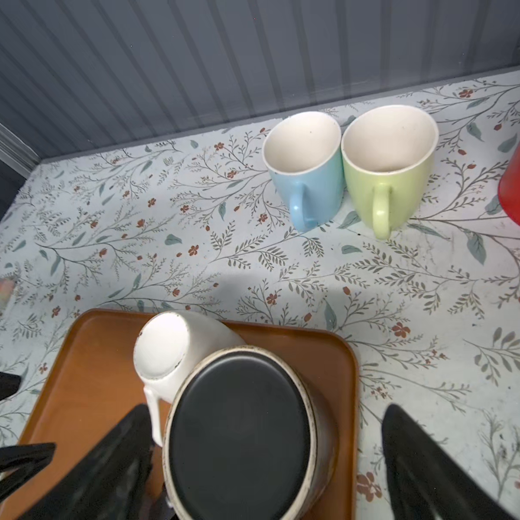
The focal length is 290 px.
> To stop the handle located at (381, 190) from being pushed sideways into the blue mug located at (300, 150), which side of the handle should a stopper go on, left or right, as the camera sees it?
left
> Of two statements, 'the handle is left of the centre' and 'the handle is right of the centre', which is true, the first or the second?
the second
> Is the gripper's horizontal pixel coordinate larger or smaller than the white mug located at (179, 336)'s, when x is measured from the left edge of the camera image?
larger
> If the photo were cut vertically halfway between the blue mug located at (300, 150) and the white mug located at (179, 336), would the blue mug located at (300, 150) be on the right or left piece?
right
